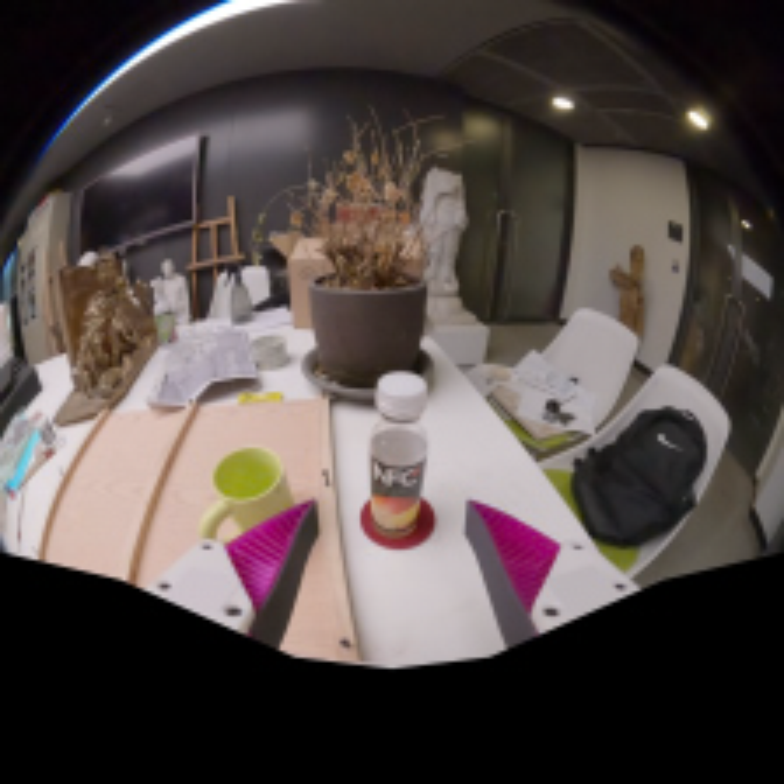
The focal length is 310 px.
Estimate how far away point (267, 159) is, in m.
1.76
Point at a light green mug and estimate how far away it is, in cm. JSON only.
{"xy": [250, 484], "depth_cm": 31.7}
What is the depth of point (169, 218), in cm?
164.7
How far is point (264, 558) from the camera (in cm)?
9.3
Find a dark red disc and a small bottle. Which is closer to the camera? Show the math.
Dark red disc: at (425, 519), depth ≈ 34.6 cm
Small bottle: at (397, 442), depth ≈ 25.8 cm
Depths: 25.8 < 34.6
Closer: small bottle
